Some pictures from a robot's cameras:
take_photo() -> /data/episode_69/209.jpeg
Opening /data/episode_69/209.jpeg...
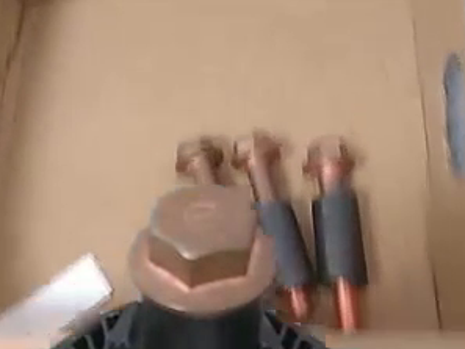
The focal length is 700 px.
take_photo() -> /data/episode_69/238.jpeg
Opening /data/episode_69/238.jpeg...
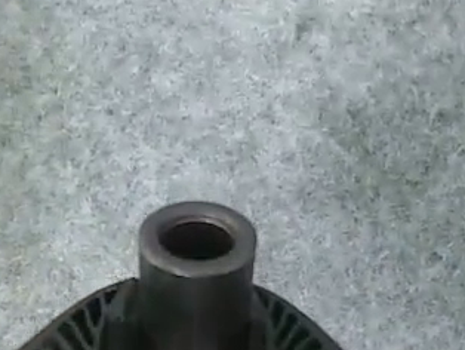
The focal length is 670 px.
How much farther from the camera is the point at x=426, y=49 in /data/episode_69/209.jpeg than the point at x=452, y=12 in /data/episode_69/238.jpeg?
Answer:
8.9 cm.
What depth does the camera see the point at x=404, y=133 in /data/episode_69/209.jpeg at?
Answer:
Around 30.1 cm.
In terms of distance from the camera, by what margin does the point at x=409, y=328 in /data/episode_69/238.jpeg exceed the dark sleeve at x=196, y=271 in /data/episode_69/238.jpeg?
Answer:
Around 8.8 cm.
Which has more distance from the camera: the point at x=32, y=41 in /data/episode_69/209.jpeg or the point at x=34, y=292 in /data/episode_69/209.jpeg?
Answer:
The point at x=32, y=41 in /data/episode_69/209.jpeg.
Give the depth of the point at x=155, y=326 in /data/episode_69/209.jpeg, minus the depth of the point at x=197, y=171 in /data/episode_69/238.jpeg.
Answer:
-10.6 cm.
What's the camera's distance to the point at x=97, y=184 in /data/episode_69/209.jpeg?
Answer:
Around 30.4 cm.
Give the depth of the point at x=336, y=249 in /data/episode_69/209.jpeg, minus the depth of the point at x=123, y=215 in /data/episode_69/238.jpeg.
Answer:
4.5 cm.
